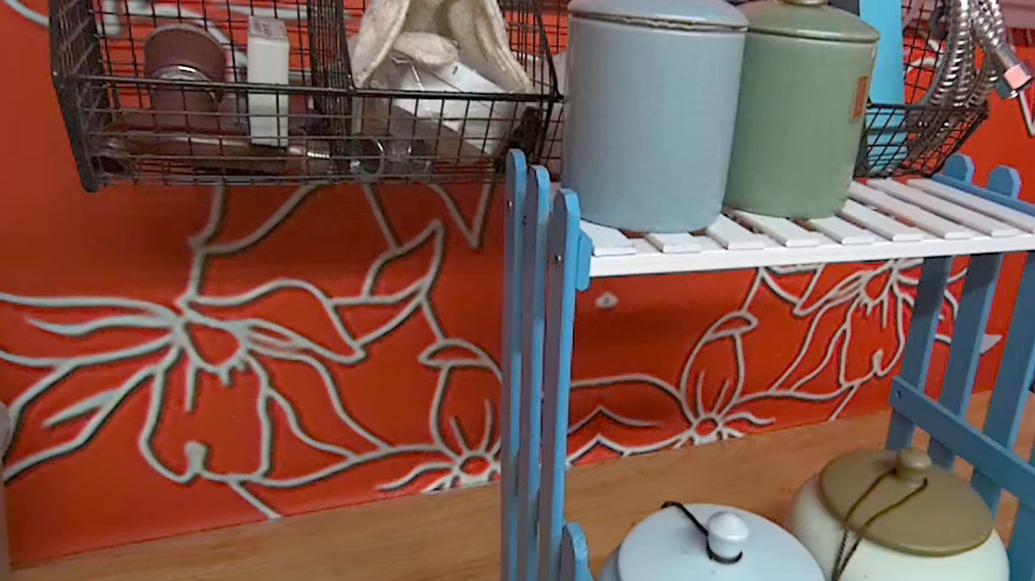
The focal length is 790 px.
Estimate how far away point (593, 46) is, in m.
0.314
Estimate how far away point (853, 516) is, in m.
0.437
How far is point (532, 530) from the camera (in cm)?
40.4
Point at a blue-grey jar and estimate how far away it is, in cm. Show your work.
Position in the image: (656, 39)
Edges: (566, 100), (736, 117)
Span in pixels = √((736 − 566)² + (117 − 100)²) = 171 px
Actual span ≈ 7.3 cm
Distance = focal length × actual span / span in pixels = 790 × 7.3 / 171 = 33.7 cm
